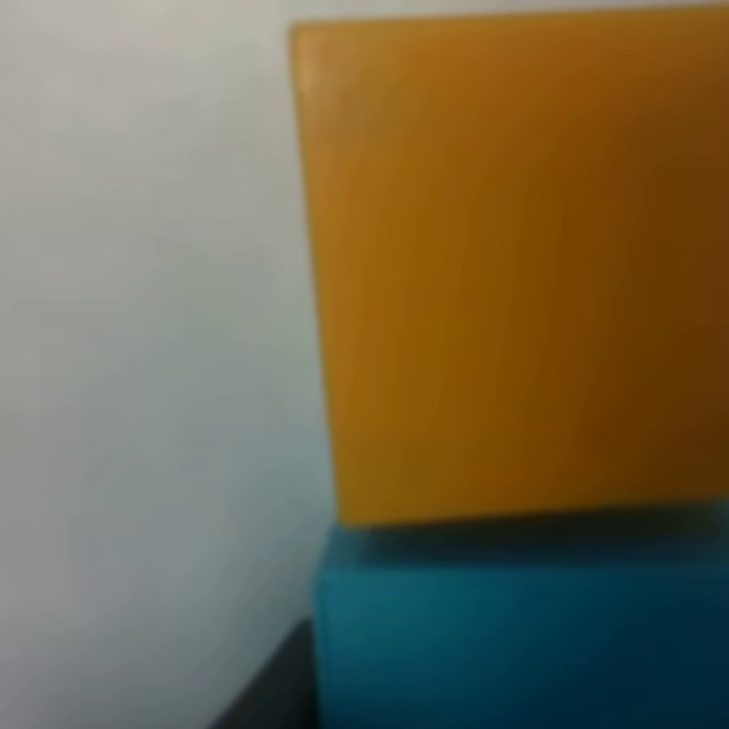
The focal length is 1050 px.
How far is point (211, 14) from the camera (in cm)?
12.8
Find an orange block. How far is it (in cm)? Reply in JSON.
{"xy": [563, 204], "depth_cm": 9.2}
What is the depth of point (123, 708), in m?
0.104
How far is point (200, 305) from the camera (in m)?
0.135
